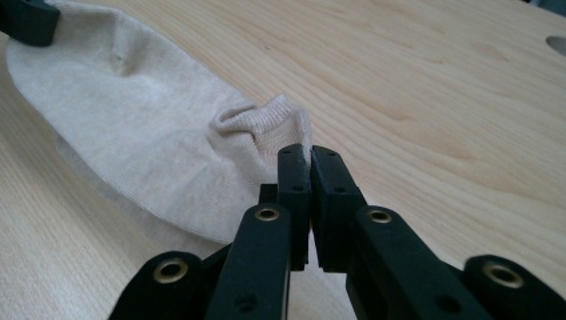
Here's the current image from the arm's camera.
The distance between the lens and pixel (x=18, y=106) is 7.5 in.
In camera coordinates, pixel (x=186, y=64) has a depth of 6.3 in.
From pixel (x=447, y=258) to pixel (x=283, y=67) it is 7.2 in.
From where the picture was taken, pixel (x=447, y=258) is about 6.2 in away.
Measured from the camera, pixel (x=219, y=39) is 10.3 in away.
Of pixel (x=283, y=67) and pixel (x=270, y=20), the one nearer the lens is pixel (x=283, y=67).
